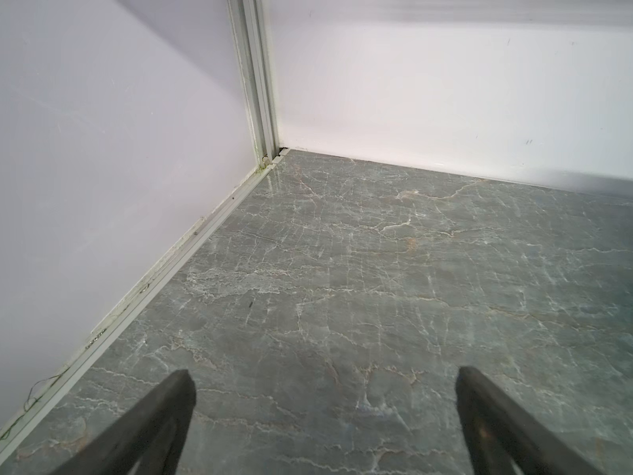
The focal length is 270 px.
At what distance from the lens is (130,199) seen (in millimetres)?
287

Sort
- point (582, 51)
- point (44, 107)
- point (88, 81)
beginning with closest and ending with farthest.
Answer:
point (44, 107), point (88, 81), point (582, 51)

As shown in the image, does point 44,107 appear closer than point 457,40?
Yes

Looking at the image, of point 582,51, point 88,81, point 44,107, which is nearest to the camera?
point 44,107

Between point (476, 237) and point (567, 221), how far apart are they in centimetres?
11.6

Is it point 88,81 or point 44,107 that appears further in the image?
point 88,81

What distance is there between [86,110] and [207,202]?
0.18 metres

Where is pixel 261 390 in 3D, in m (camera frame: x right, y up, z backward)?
(-0.039, -0.103, -0.194)

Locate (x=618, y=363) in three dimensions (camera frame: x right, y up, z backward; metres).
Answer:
(0.223, -0.087, -0.195)

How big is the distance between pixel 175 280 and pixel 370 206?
234mm

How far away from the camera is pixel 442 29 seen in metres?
0.32

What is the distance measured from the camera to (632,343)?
8.05 inches

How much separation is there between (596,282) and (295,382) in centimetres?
28.6

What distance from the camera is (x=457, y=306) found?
233 mm

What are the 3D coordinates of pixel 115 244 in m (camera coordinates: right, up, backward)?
(-0.211, -0.007, -0.282)

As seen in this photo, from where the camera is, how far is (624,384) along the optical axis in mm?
185

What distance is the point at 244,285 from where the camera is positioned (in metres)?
0.26

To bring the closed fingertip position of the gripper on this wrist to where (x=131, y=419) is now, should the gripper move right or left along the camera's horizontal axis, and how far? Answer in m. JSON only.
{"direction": "left", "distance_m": 0.049}

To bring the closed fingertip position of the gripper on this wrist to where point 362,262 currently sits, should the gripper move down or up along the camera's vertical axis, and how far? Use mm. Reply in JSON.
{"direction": "up", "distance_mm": 26}

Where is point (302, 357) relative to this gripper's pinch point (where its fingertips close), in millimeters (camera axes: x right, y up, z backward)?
(-11, -38, -114)

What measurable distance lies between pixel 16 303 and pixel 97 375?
87mm

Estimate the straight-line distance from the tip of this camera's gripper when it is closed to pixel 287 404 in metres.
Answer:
0.11

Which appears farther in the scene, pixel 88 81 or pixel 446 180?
pixel 446 180

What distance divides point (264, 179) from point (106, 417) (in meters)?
0.29

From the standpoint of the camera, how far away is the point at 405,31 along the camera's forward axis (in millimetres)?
337

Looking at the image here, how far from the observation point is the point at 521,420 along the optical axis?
0.07 metres

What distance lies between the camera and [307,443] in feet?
0.56
